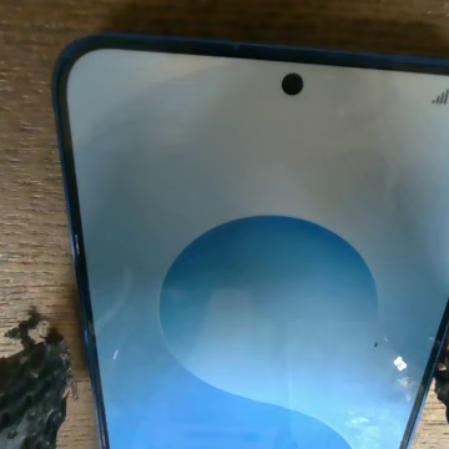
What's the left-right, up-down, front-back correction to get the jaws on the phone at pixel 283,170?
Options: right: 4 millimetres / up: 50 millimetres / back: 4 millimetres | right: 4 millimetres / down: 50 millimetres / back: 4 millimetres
right: 4 millimetres / up: 50 millimetres / back: 4 millimetres
